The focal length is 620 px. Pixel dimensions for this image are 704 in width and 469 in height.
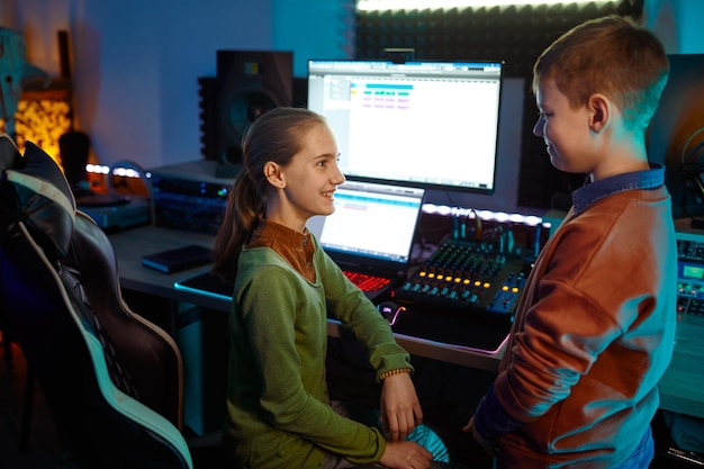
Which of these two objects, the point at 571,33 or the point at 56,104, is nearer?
the point at 571,33

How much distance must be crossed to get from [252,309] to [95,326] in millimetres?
263

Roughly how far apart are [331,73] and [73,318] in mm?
1199

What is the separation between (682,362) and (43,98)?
3.39 m

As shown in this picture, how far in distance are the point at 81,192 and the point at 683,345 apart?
2.03 meters

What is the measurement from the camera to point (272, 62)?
2.04 m

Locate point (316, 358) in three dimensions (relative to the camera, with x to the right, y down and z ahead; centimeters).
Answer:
(-7, 25, 124)

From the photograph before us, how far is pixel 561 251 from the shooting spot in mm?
917

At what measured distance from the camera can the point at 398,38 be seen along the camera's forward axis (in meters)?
2.05

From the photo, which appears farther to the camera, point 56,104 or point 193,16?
point 56,104

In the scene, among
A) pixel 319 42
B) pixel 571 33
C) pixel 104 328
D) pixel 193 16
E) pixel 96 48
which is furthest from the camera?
pixel 96 48

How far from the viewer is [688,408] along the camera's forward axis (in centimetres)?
109

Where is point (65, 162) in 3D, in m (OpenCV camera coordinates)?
(-1.55, -0.39, 3.36)

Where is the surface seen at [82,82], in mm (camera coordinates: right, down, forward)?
(-1523, -859, 3512)

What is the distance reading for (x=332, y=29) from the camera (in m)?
2.19

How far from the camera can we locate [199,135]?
9.28 ft

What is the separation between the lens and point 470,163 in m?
1.69

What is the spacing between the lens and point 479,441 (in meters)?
1.07

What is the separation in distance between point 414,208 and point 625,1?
0.81m

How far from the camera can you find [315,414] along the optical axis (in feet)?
3.71

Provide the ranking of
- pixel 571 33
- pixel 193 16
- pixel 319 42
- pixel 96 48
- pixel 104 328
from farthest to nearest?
pixel 96 48
pixel 193 16
pixel 319 42
pixel 104 328
pixel 571 33

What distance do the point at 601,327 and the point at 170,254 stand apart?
1.33 m

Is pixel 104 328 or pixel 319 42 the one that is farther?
pixel 319 42
